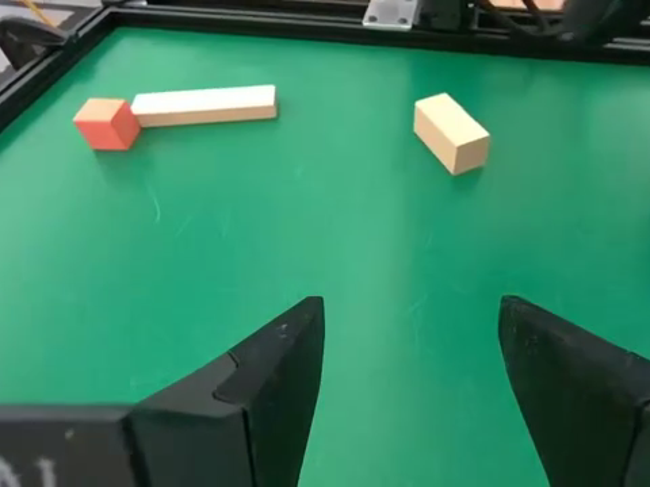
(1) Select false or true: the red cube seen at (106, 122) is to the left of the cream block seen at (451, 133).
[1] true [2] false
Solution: 1
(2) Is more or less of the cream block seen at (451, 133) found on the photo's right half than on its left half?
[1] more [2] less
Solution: 1
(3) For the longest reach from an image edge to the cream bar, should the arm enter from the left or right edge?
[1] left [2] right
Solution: 2
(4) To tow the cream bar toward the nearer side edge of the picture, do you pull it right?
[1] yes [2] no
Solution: 2
